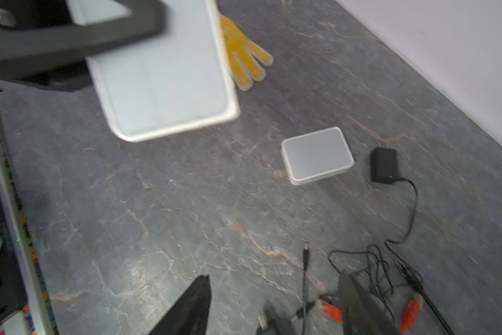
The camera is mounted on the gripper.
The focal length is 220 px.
1. To tow the yellow glove farther from the black adapter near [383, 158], which way should the robot drag it, left or right?
left
2. Tallying items from right to left across the image, does the yellow glove get tallied before the black adapter?
no
